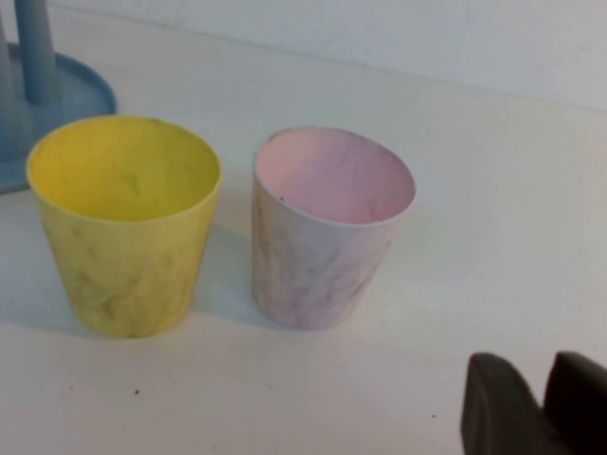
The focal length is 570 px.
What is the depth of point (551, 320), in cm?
34.5
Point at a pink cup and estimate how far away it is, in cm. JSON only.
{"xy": [334, 193], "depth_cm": 31.6}
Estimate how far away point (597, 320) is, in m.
0.353
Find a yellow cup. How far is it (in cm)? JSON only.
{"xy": [125, 187], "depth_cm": 28.2}
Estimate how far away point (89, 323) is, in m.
0.275
